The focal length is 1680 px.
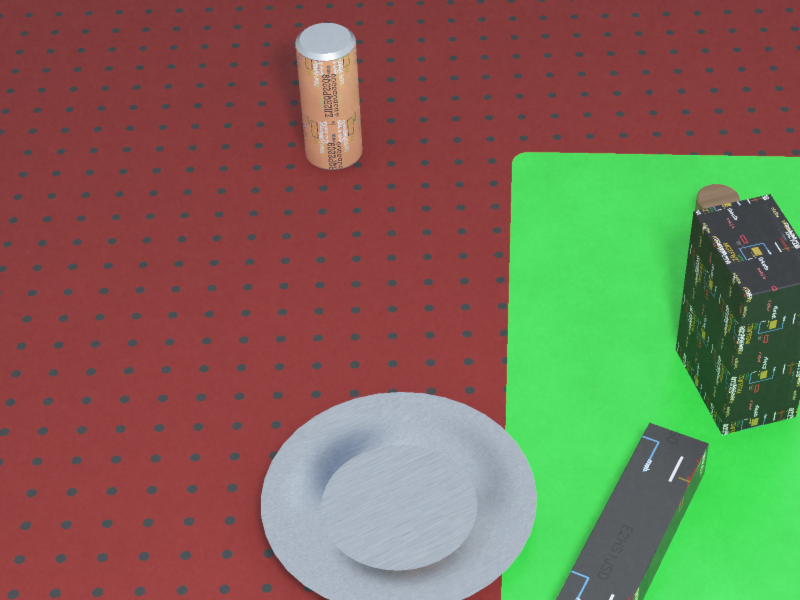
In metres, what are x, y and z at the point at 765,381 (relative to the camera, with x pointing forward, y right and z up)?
(1.280, 0.279, -0.062)

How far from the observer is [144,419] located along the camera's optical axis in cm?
134.5

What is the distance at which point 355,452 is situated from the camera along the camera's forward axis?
130.7cm

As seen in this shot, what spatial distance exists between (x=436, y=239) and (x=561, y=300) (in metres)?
0.131

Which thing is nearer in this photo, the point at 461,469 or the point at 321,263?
the point at 461,469

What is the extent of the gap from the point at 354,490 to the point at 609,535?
7.98 inches

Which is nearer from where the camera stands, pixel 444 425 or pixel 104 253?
pixel 444 425

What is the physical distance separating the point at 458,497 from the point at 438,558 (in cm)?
5.8

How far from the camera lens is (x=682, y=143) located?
1559mm

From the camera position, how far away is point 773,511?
1.262m

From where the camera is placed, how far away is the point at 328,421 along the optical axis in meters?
1.318

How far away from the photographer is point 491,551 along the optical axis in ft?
4.034

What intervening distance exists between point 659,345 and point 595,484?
15.7 cm

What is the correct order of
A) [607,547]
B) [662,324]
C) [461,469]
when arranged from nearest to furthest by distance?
[607,547]
[461,469]
[662,324]

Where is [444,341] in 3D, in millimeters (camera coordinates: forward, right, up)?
(1394, 37, -35)

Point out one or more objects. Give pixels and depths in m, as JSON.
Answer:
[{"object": "box", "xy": [742, 313], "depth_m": 1.214}, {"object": "plate", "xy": [398, 500], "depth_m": 1.275}]

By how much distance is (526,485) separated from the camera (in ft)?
4.159

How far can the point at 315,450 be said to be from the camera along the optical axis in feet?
4.271
